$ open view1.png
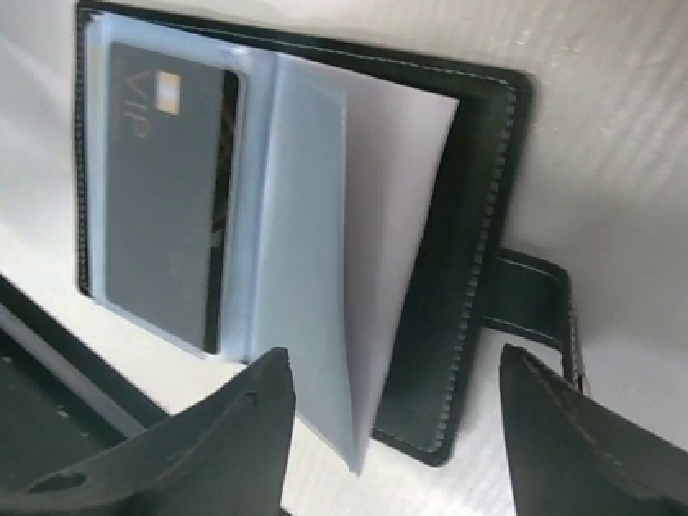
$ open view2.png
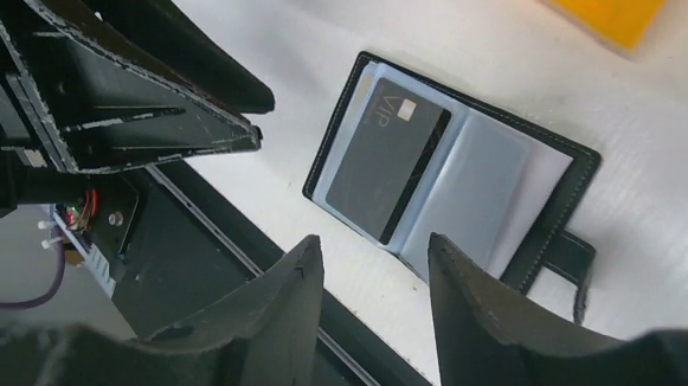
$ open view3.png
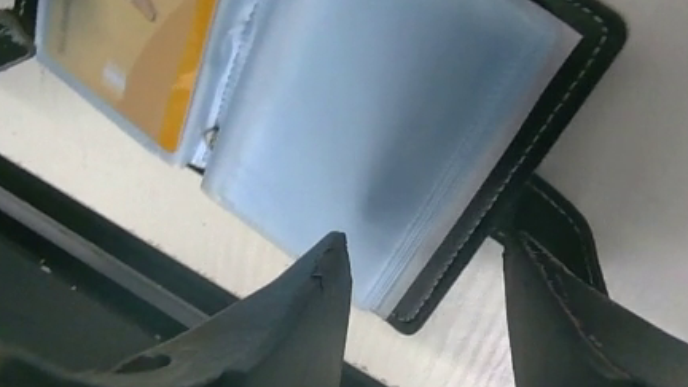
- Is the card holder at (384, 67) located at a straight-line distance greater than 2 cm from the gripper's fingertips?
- Yep
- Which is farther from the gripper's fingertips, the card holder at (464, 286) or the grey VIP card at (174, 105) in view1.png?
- The grey VIP card
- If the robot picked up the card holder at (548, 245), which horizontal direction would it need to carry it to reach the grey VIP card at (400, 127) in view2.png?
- Left
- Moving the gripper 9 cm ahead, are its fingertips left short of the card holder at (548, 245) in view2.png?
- Nope
